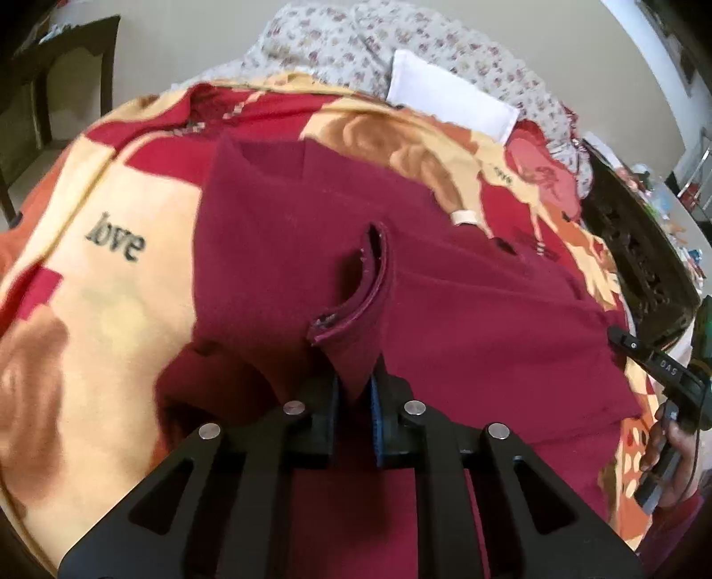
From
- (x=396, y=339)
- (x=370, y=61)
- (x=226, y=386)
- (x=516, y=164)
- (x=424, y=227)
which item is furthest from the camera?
(x=370, y=61)

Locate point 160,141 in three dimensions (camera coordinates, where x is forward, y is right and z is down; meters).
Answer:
(0.165, -0.164, -0.128)

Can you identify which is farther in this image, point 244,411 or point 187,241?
point 187,241

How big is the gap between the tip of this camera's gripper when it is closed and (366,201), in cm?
9.5

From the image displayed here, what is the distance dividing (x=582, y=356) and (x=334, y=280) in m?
0.228

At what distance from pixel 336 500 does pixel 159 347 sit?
11.2 cm

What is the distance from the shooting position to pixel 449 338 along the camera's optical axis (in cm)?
14.6

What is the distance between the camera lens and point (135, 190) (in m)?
0.136

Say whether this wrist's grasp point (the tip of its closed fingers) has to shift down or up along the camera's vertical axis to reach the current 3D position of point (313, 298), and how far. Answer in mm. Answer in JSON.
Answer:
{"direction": "up", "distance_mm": 32}

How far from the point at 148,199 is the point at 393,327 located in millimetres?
174

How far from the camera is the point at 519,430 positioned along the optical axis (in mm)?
140

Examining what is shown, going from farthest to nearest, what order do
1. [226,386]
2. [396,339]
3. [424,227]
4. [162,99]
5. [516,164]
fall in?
[516,164] > [162,99] > [424,227] > [396,339] > [226,386]

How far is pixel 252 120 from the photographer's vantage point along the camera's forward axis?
0.246 meters

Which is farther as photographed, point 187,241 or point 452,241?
point 452,241

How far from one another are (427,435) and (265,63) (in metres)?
0.893

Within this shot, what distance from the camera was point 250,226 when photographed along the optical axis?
0.115 metres

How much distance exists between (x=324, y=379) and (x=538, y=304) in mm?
178

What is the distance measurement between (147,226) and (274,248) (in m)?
0.096

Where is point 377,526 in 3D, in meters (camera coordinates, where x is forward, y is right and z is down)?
(0.095, 0.012, 0.113)

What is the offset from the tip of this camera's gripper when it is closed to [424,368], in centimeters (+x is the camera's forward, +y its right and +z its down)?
(0.2, 3.7, 0.4)

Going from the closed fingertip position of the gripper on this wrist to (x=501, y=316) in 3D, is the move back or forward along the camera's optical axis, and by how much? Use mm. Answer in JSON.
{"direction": "forward", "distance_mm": 35}

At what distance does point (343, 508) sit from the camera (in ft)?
0.319

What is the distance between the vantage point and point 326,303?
11.3 cm

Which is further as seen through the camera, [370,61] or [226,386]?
[370,61]

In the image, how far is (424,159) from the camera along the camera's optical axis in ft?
0.934

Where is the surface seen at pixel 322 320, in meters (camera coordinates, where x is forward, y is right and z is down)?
(0.108, -0.012, 0.012)

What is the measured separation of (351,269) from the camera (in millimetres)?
126
